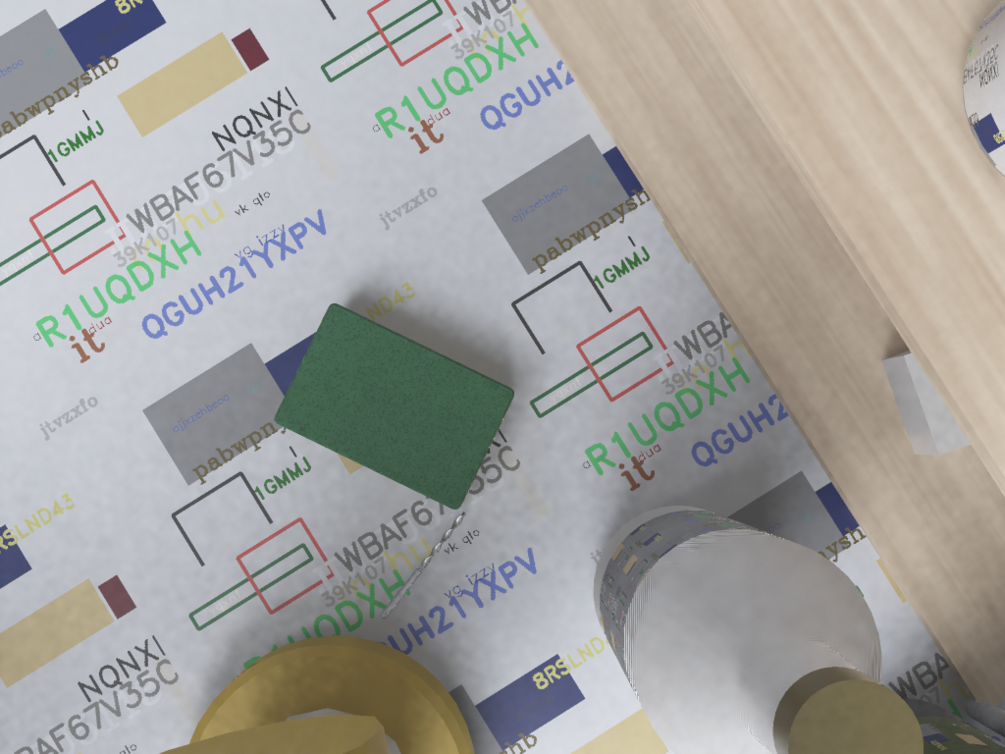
[INFO] est. distance the sponge at <395, 405> to pixel <871, 304>: 21.3 cm
[INFO] less depth (the bottle at <745, 641> vs pixel <877, 334>): the bottle at <745, 641>
[INFO] depth at the sponge at <395, 405>: 57.1 cm
[INFO] distance from camera to pixel <419, 395>: 57.1 cm
[INFO] depth of pixel <871, 304>: 59.5 cm
[INFO] true distance the bottle at <745, 641> to pixel <867, 350>: 25.9 cm
[INFO] pixel <510, 52> camera depth: 61.1 cm
